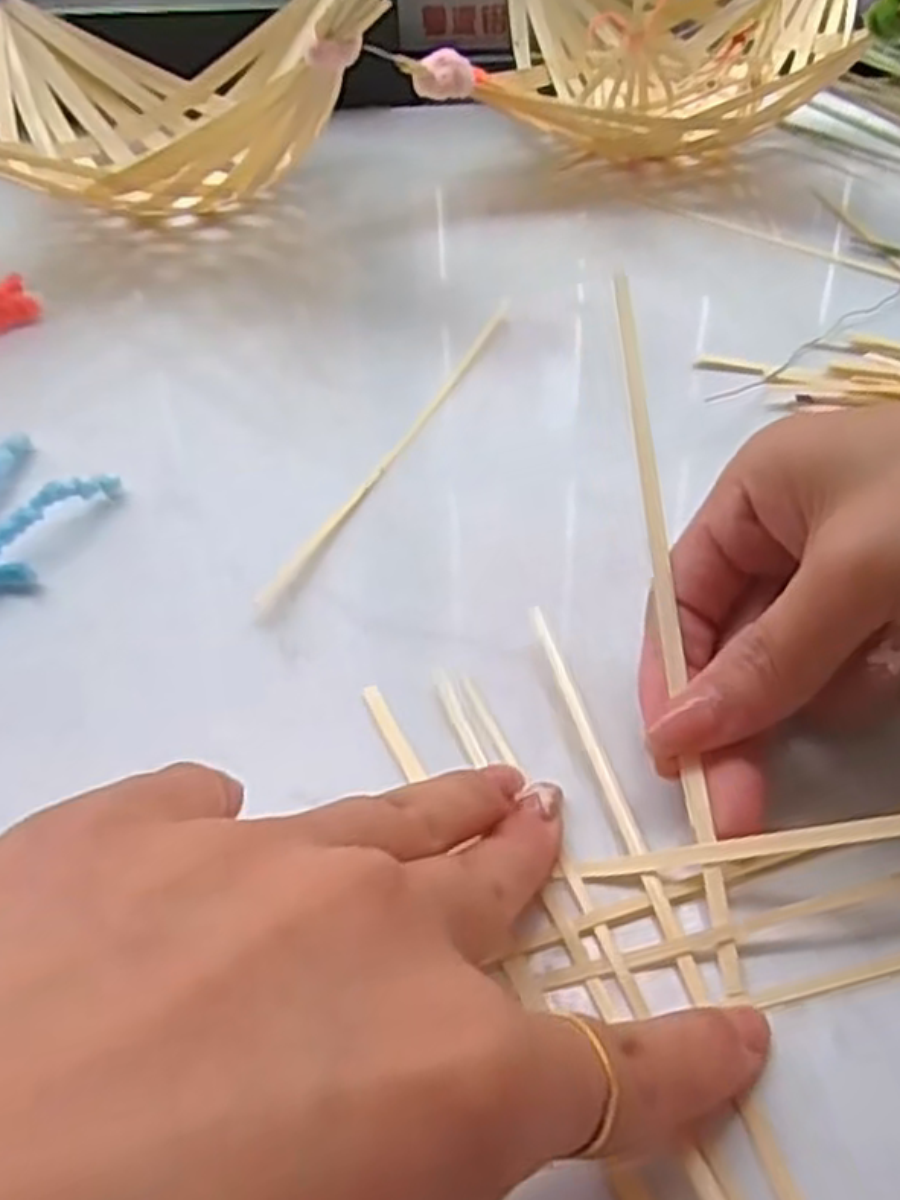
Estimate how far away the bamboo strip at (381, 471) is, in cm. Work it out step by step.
Edges: (504, 319), (258, 615)
Actual span ≈ 12.0 cm
Span in pixels = √((504 - 258)² + (615 - 319)²) = 385 px
Focal length ≈ 1030 px
Distance from the camera = focal length · actual span / span in pixels = 1030 · 12.0 / 385 = 32.1 cm
